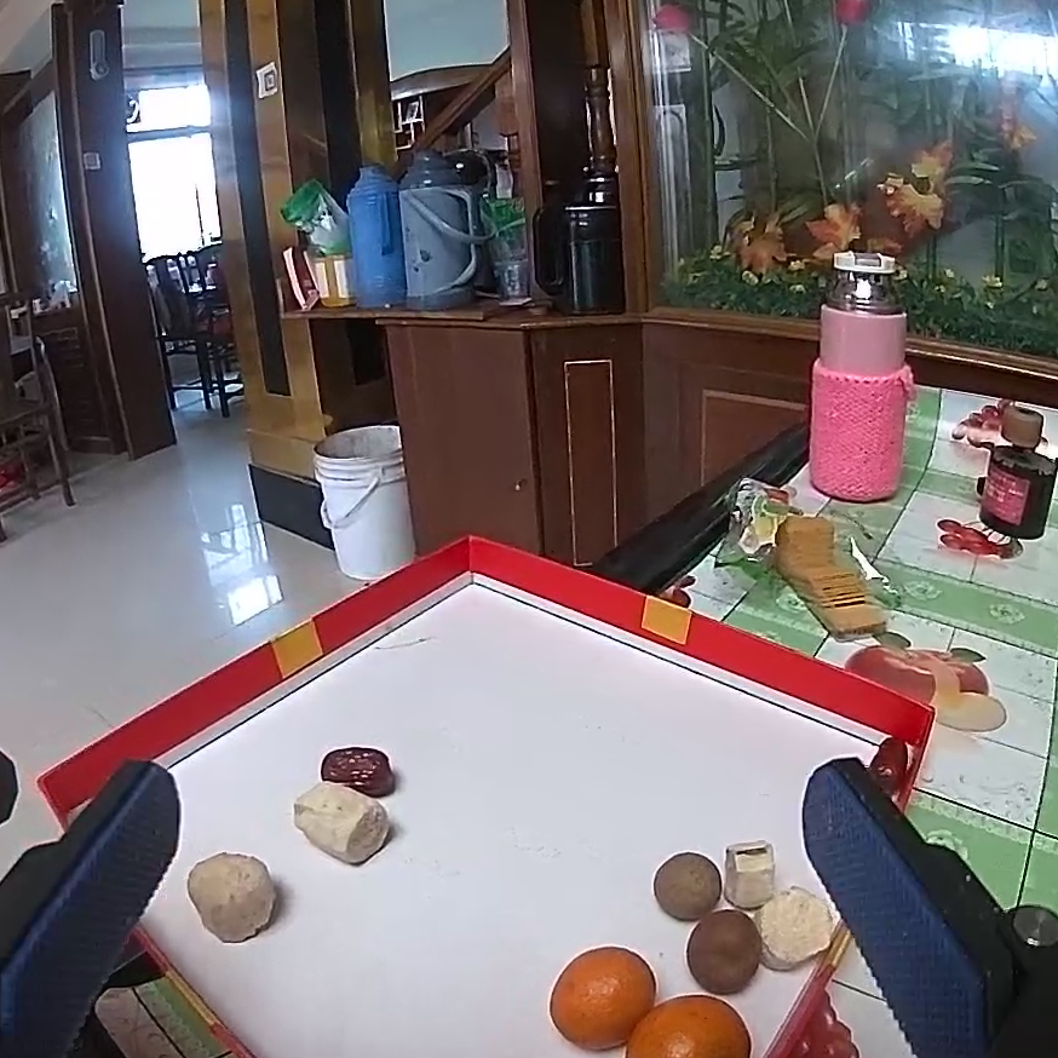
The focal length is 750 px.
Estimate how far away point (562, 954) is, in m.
0.211
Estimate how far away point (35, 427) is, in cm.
294.9
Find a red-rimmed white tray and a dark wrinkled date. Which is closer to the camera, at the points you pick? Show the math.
Red-rimmed white tray: at (573, 731), depth: about 30.7 cm
Dark wrinkled date: at (364, 770), depth: about 27.0 cm
Comparison: 27.0 < 30.7
Closer to the camera: dark wrinkled date
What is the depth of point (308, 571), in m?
2.148
